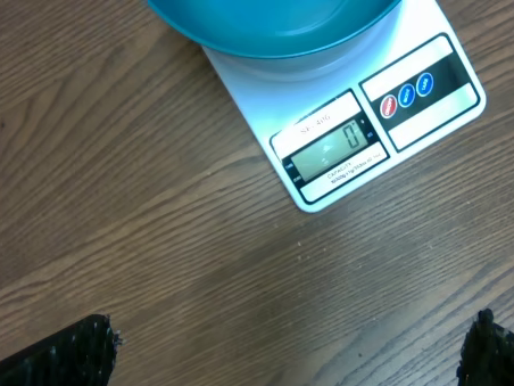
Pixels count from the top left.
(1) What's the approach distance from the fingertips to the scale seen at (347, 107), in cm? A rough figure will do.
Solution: Roughly 19 centimetres.
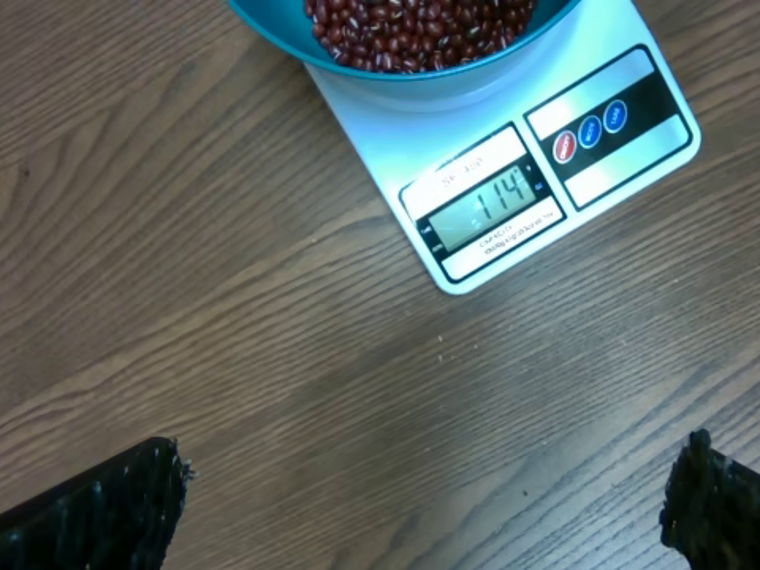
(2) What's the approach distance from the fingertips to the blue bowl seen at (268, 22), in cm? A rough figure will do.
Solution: Roughly 15 centimetres.
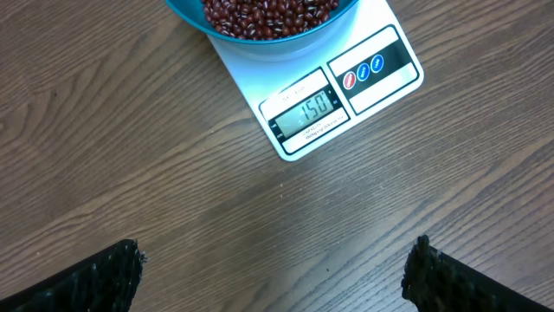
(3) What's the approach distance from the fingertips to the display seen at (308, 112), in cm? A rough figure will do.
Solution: Roughly 18 centimetres.
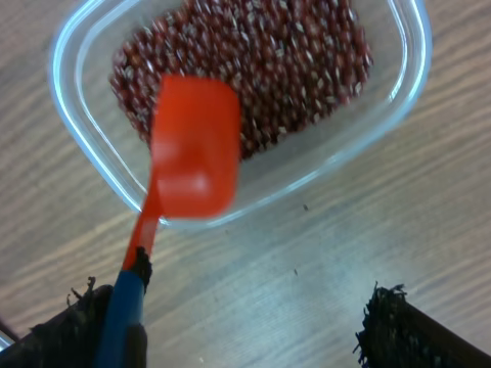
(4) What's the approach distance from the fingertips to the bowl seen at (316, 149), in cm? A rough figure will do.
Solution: Roughly 15 centimetres.
